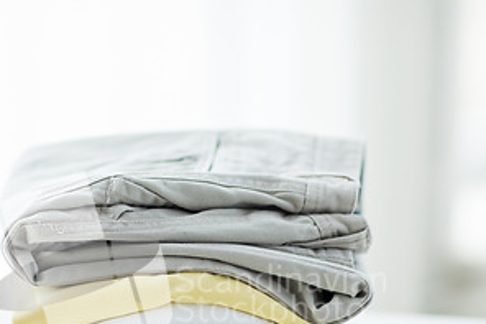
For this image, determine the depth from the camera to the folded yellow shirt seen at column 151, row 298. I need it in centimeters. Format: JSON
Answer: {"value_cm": 117.2}
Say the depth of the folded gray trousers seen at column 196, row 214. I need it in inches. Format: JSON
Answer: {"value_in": 47.0}
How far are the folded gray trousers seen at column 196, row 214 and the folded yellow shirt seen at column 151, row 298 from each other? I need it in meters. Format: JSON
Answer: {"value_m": 0.072}
